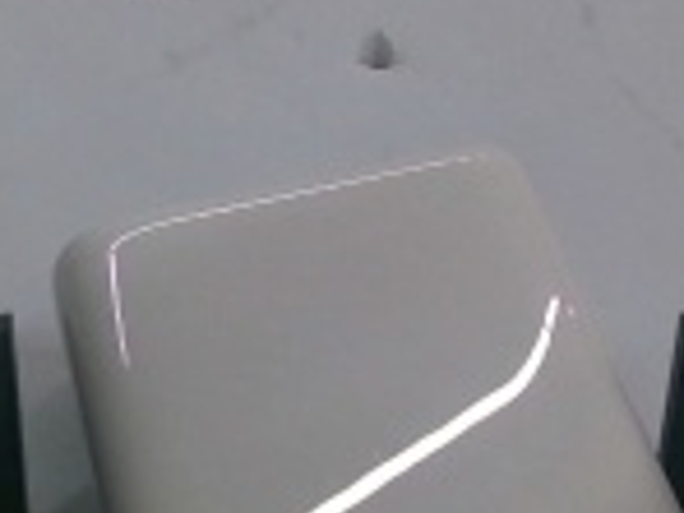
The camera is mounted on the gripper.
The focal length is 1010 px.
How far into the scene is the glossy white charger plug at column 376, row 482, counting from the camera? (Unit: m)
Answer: 0.082 metres
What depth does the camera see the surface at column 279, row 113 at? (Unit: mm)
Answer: 132 millimetres
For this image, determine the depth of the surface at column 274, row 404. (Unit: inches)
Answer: 3.3 inches
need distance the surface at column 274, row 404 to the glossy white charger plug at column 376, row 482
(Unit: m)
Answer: 0.011 metres
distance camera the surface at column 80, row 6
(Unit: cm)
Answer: 13.8 centimetres
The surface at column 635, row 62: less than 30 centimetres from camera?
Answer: yes
